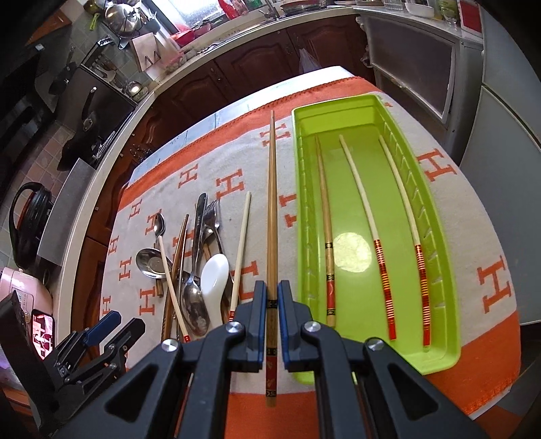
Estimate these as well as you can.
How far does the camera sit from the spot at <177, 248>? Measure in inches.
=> That's 10.5 inches.
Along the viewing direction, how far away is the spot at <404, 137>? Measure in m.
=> That's 0.156 meters.
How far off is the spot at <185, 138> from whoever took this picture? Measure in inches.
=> About 17.6 inches from the camera.
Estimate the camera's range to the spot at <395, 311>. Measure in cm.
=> Maybe 14.1 centimeters.
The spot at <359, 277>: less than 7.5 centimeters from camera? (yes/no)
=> no
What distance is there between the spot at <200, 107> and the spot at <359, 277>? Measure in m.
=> I get 1.107 meters.
